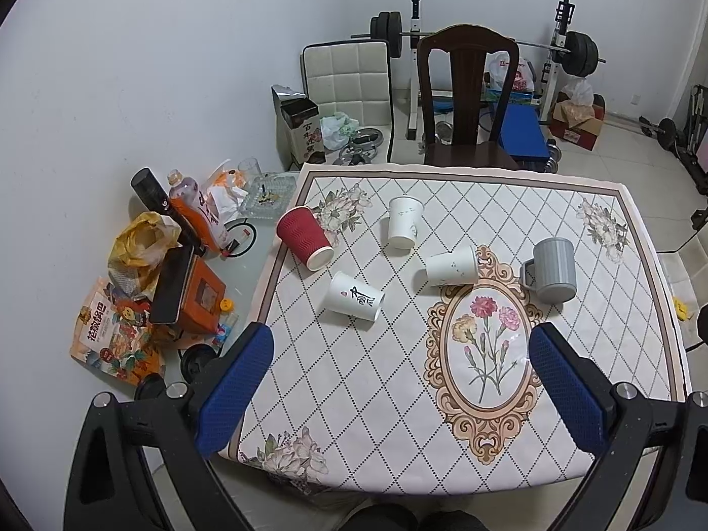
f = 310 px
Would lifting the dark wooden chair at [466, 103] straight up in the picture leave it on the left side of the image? No.
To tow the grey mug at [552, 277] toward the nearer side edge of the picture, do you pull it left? No.
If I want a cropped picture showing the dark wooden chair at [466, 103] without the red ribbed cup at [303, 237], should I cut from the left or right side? Left.
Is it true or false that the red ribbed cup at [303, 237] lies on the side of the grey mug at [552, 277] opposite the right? True.
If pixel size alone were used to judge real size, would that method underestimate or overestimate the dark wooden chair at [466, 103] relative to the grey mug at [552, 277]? Underestimate.
